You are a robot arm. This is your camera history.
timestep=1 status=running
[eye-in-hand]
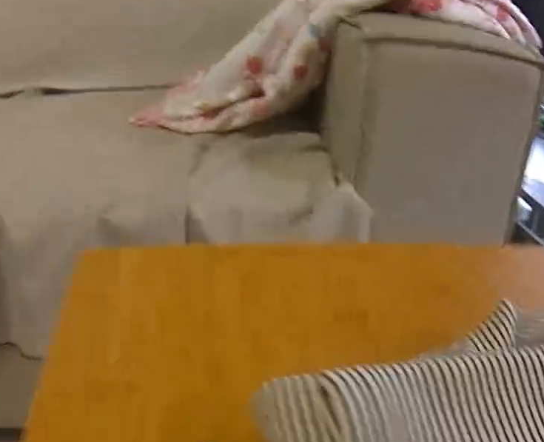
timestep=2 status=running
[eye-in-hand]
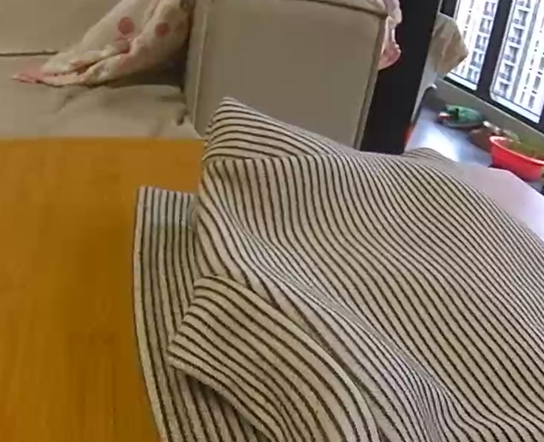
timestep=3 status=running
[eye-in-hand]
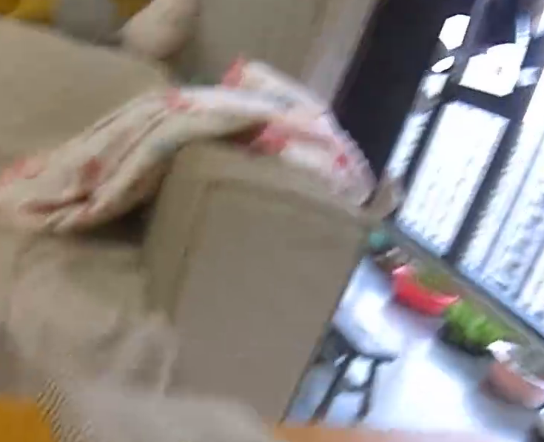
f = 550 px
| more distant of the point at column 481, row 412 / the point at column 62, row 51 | point at column 481, row 412 |
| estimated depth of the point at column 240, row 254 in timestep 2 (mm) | 180 |
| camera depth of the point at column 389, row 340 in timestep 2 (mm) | 159 |
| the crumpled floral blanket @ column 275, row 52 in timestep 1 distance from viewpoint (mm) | 769 |
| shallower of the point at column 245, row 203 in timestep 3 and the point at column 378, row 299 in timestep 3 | point at column 245, row 203 in timestep 3 |
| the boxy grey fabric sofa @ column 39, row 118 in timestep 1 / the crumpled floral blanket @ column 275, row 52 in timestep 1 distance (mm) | 406 |
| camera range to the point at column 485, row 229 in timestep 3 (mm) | 2827 |
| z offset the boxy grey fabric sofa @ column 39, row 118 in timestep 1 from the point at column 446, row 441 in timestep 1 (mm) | 707 |
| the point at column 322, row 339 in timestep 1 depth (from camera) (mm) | 270 |
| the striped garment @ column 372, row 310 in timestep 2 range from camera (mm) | 175 |
